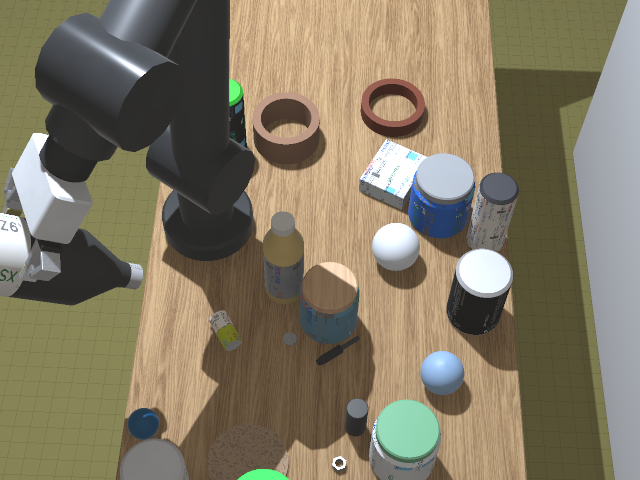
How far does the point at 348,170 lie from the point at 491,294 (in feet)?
1.129

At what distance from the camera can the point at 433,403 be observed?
1331 millimetres

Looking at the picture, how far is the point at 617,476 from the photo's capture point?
2072 mm

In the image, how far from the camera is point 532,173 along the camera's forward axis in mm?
2515

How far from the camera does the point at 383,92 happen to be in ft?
5.298

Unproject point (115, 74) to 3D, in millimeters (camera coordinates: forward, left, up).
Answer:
(950, 190, 154)

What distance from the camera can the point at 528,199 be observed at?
8.109 feet

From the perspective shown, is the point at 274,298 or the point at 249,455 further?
the point at 274,298

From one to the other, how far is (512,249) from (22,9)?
148.0cm

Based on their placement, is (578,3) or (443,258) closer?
(443,258)

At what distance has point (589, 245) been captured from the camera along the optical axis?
235.9cm

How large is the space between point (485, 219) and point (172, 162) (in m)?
0.426

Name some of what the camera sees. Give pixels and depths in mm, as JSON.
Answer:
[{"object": "bottle", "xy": [283, 259], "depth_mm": 1312}]

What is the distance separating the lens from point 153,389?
1336 mm

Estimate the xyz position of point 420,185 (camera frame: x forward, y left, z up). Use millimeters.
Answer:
(1404, -138, 75)

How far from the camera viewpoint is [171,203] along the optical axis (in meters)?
1.456

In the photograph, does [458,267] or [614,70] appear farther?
[614,70]

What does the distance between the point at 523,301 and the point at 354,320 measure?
3.435ft
